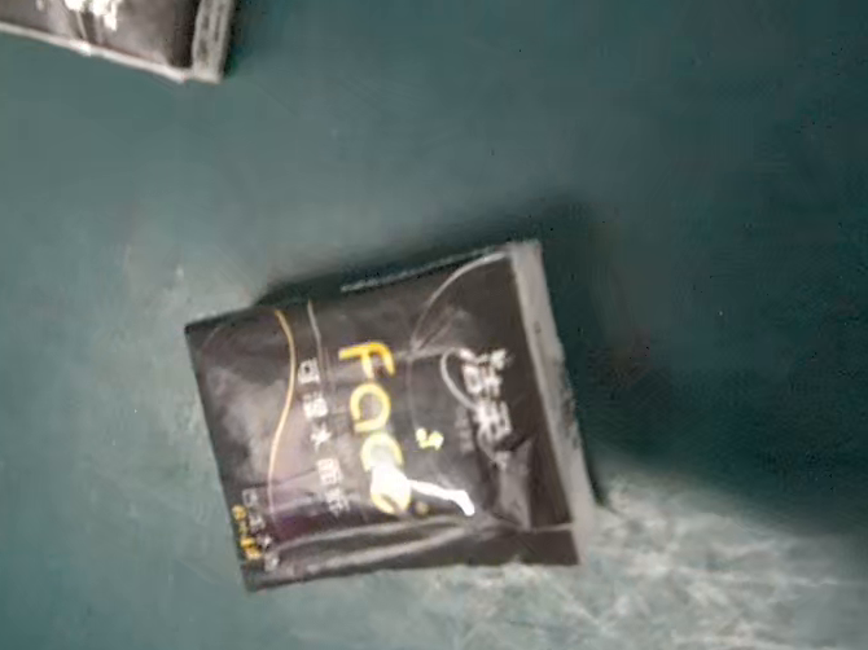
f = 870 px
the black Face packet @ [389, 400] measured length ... 63 millimeters
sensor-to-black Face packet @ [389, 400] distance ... 145 millimeters
